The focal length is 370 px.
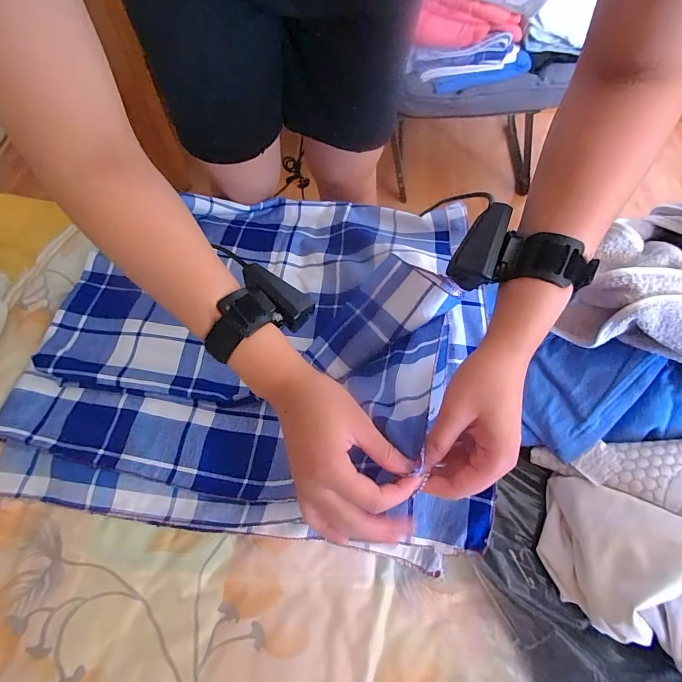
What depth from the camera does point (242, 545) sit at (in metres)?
0.42

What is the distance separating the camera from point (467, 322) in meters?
0.47

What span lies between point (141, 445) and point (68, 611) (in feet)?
0.56

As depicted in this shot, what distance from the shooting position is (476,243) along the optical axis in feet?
0.98

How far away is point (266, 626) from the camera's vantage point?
38.8 centimetres

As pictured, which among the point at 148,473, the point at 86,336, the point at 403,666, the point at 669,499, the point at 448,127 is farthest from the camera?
the point at 448,127

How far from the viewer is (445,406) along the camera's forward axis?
28.3 centimetres

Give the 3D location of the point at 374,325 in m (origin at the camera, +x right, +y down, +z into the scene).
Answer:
(0.042, -0.020, 0.470)

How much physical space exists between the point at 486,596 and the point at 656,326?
12.66 inches

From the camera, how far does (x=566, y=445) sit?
395mm

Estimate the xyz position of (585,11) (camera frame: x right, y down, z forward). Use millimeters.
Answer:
(552, -747, 847)

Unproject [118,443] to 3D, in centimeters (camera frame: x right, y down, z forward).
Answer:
(-26.6, 12.3, 44.5)

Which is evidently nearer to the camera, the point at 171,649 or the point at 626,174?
the point at 626,174

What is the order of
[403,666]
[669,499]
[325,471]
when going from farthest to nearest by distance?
[403,666] → [669,499] → [325,471]

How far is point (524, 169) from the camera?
3.980ft

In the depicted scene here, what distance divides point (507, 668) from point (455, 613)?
64 millimetres

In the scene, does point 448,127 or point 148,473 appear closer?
point 148,473

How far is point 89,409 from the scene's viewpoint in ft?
1.54

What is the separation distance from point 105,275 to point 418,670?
0.64 meters

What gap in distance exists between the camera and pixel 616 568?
0.34 metres

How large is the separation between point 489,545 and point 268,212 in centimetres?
59.9

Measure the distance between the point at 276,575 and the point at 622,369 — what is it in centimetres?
43.0
